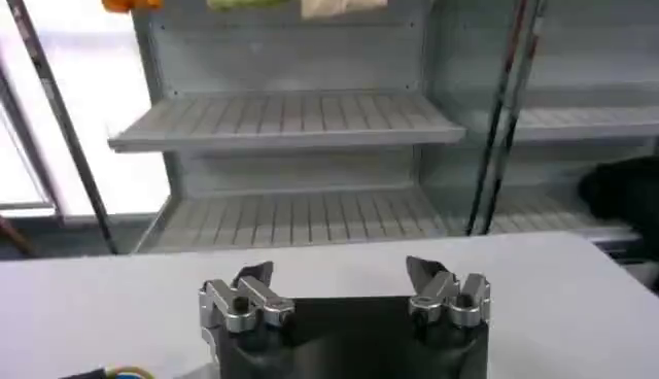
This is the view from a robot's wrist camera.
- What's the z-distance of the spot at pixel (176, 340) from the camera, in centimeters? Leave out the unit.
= 27.2
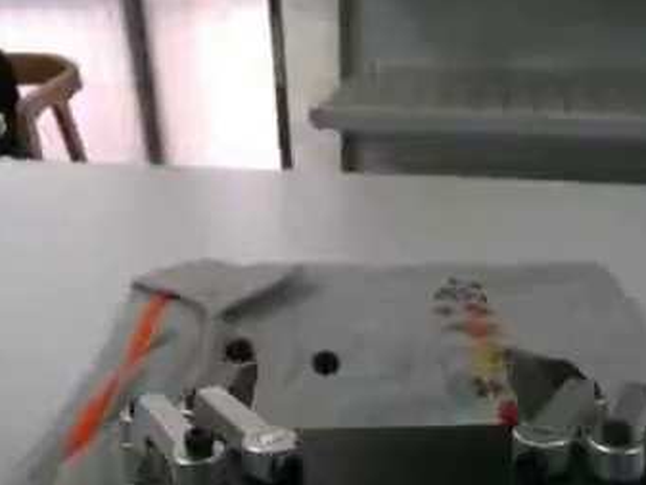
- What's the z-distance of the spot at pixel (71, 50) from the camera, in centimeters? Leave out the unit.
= 201.8
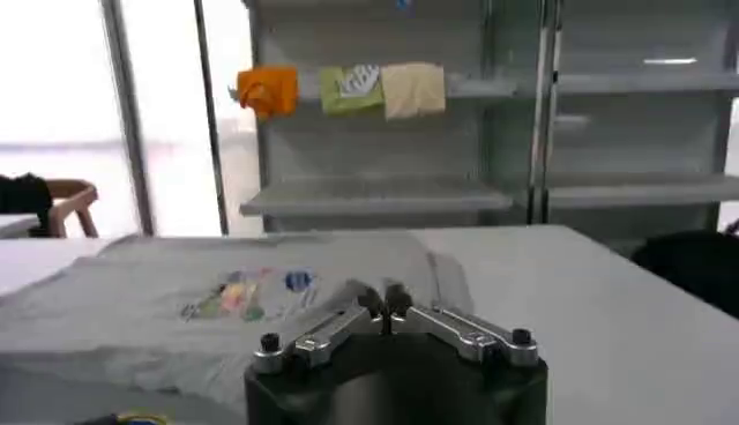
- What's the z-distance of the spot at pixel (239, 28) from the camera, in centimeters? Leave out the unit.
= 166.1
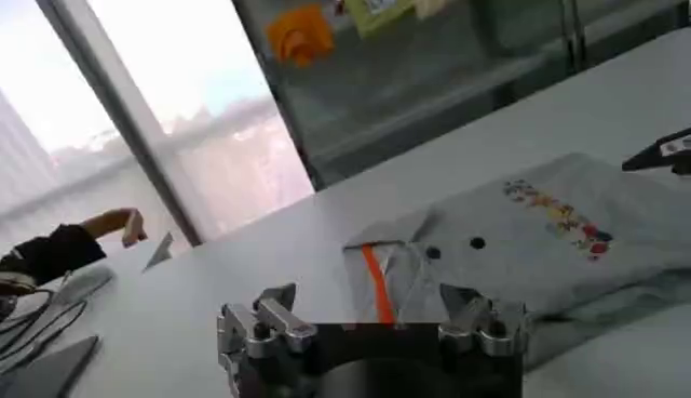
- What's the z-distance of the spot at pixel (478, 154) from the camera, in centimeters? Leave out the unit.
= 55.2
